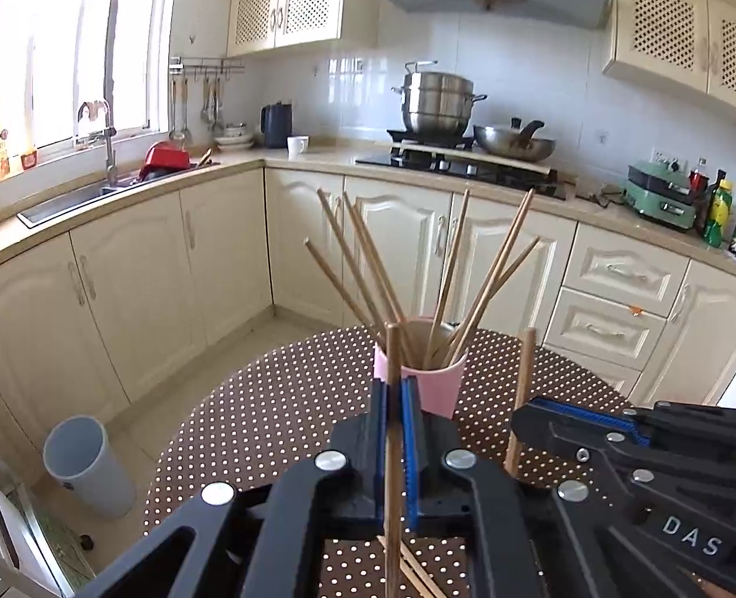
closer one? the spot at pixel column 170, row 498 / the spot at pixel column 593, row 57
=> The spot at pixel column 170, row 498
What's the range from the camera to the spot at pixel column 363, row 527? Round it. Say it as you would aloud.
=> Seven centimetres
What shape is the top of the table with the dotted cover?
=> Round
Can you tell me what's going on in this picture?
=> Black gripper jaws hold a wooden stick upright over a round polka-dot table with a pink cup of sticks, in a kitchen with cream cabinets.
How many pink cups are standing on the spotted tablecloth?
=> There is one pink cup on the tablecloth.
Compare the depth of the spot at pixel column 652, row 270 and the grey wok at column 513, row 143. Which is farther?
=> The grey wok at column 513, row 143
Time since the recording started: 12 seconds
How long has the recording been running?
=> The recording has been running for 12 seconds.
